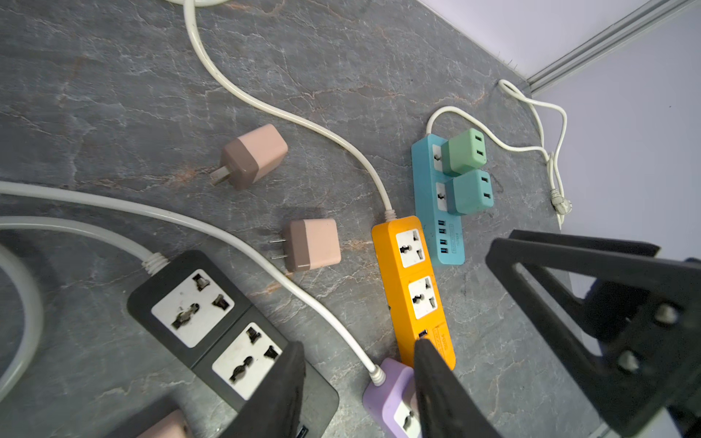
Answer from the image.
Q1. Seen from the reverse side of a transparent slide of this photo, which side of the blue power strip at (441, 225) is the plug at (254, 154) on: right or left?
A1. right

Q2. If things can only be pushed rightward in the camera's view, which of the plug at (254, 154) or the orange socket strip at (417, 312) should be pushed to widen the gap between them?
A2. the orange socket strip

Q3. Which direction should the blue power strip at (441, 225) be pushed, toward the camera or away from the camera, so it ends up the same distance from the lens as the plug at (254, 154)?
A3. toward the camera

Q4. In top-left-origin pixel coordinates, would checking whether the y of the blue power strip at (441, 225) exceeds the y of the orange socket strip at (417, 312) return true?
A4. no

